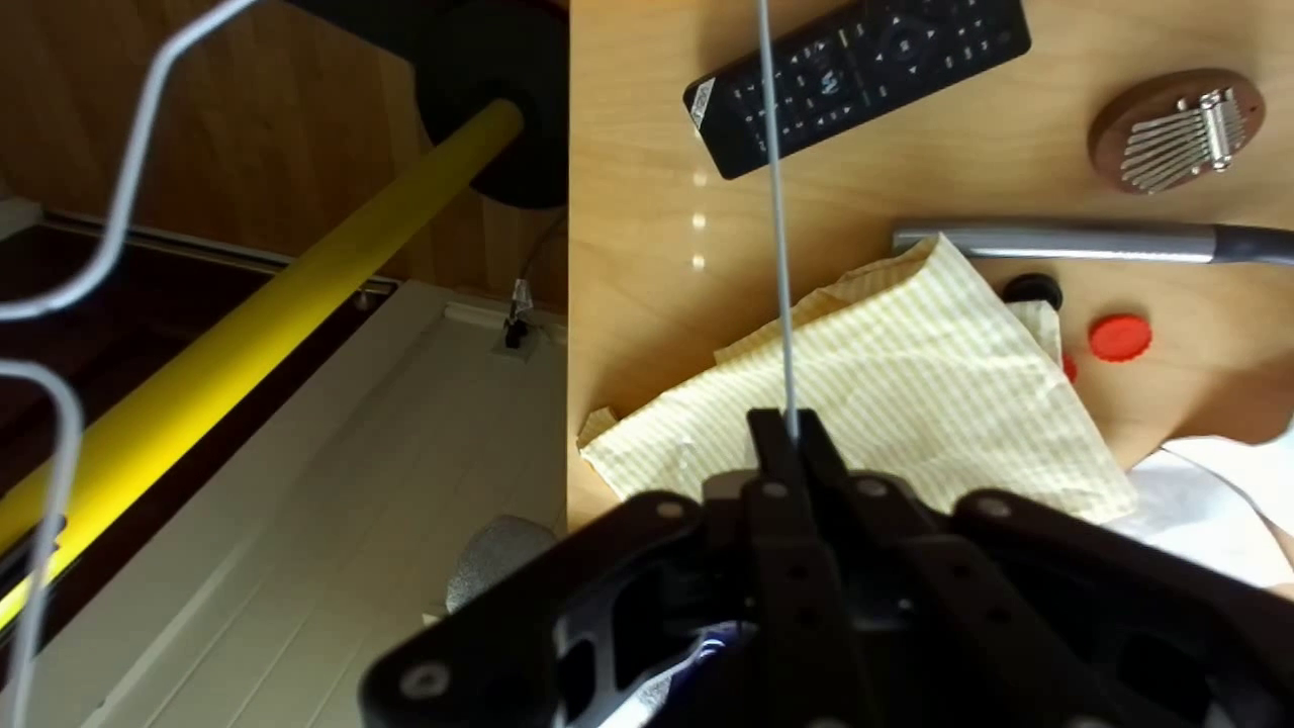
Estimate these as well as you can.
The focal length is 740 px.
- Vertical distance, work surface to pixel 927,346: 1 inch
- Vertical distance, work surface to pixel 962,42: 1 inch
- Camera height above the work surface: 16 inches
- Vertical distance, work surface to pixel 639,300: 0 inches
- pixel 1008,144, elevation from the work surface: 0 inches
